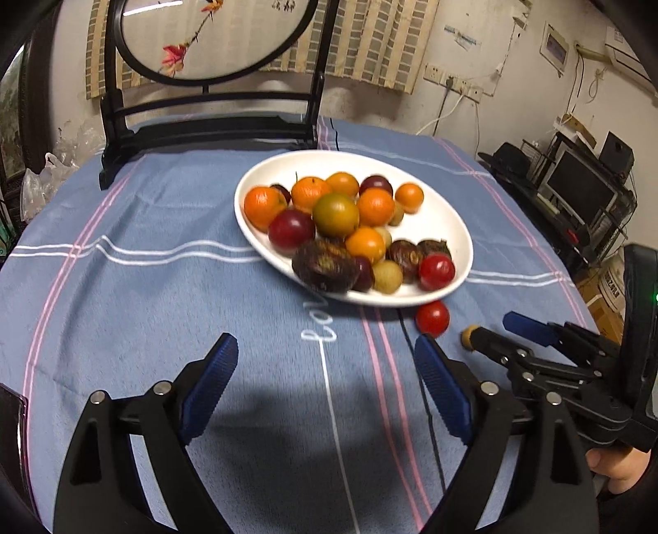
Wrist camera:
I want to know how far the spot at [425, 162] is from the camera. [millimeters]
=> 468
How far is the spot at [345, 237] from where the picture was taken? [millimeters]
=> 205
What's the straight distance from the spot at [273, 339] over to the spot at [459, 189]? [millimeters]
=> 424
